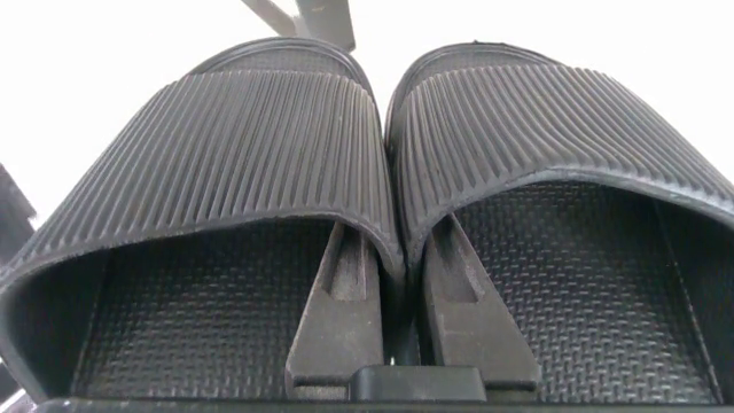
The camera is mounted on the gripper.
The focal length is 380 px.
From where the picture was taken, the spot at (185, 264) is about four inches away.
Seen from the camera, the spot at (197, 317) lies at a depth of four inches.
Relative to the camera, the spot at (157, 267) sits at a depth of four inches.
